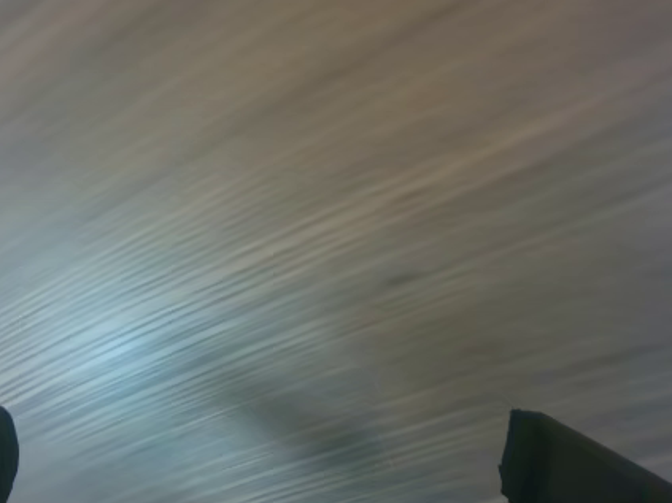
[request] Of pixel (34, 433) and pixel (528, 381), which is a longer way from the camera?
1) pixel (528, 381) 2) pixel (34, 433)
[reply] 2
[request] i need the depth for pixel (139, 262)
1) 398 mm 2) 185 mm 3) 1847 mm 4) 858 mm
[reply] 2
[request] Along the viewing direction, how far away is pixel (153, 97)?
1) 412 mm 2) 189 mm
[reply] 2
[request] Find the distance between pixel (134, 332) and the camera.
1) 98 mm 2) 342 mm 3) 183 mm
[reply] 3
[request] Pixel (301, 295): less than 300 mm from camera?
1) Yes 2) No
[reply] 1
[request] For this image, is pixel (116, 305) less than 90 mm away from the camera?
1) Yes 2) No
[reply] 2
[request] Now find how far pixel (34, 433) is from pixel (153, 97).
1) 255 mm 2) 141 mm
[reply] 2
